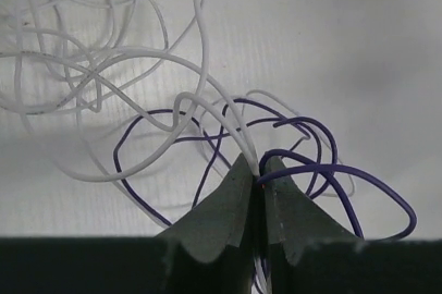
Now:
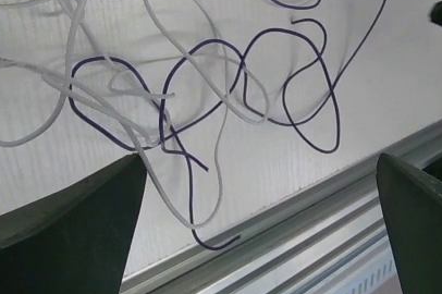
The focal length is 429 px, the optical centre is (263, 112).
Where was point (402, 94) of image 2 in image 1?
[435, 187]
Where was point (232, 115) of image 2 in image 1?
hidden
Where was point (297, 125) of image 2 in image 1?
hidden
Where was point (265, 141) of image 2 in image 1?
hidden
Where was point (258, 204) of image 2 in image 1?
out of view
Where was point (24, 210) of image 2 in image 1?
on the gripper
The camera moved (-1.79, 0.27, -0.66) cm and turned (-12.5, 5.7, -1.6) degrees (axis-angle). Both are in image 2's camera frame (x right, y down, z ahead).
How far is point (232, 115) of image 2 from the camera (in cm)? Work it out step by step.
Same point in image 1: hidden, so can't triangulate
Depth by eye ~ 27.4 cm
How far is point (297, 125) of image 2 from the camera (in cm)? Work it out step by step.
Same point in image 1: hidden, so can't triangulate
Depth by eye ~ 31.7 cm
